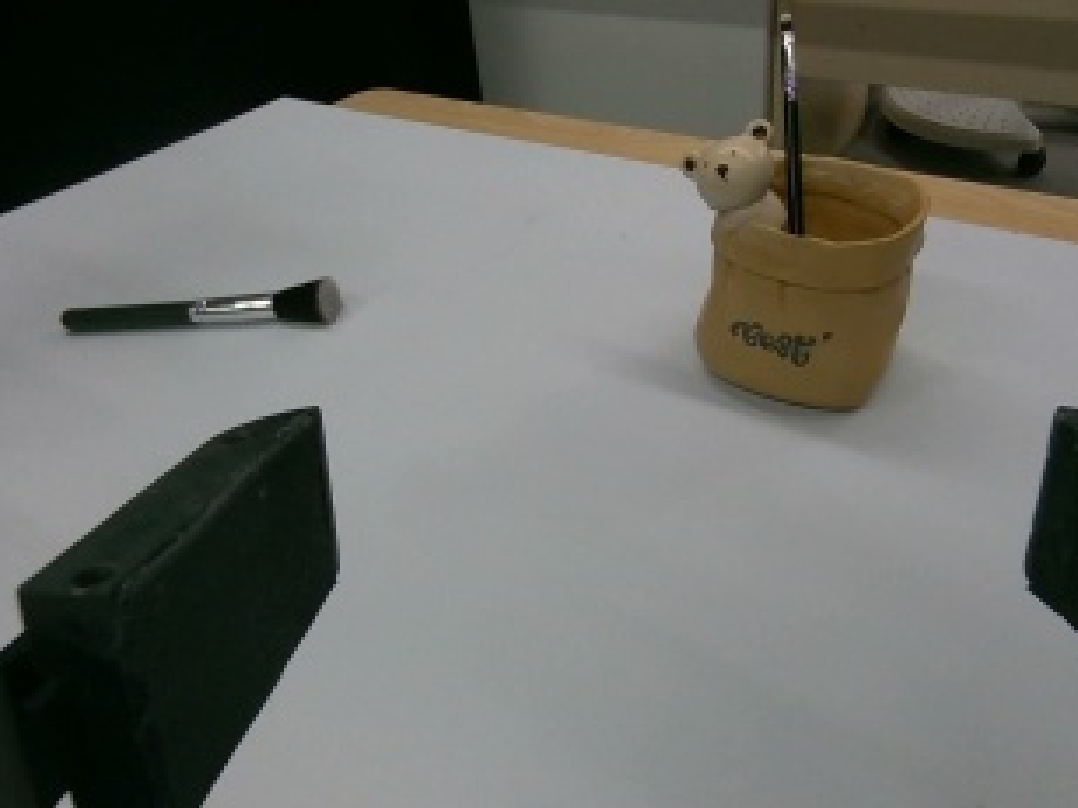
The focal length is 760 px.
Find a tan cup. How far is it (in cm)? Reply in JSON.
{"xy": [806, 302], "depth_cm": 27.1}
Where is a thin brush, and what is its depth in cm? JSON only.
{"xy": [306, 306], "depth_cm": 37.6}
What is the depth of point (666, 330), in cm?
35.5
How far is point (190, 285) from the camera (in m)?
0.426
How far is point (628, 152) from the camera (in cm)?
57.0
